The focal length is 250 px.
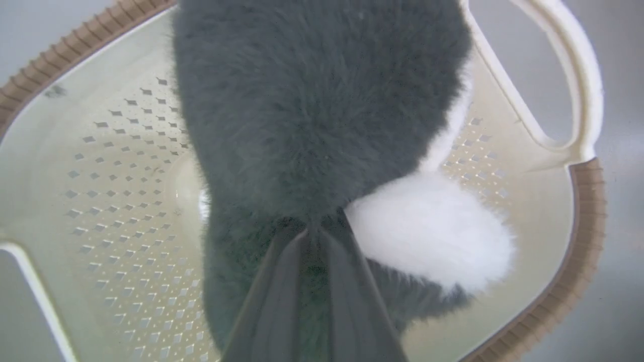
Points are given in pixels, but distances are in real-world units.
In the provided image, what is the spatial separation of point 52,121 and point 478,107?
0.882ft

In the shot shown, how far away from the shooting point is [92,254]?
160 millimetres

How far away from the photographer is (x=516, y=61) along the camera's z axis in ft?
0.95

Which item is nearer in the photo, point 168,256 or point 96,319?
point 96,319

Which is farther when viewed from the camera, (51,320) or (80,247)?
(80,247)

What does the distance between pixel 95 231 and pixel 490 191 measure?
283 millimetres

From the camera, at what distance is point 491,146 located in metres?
0.17

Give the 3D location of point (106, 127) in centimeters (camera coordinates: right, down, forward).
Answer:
(-15.0, -3.3, 17.0)

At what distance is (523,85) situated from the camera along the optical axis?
28.6 cm

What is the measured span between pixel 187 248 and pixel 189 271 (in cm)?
2.3

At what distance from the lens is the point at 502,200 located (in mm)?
166

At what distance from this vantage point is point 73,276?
0.14 meters

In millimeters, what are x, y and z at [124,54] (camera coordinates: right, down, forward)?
(-112, -69, 137)

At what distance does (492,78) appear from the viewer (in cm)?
14.8

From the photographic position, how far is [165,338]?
0.17 meters
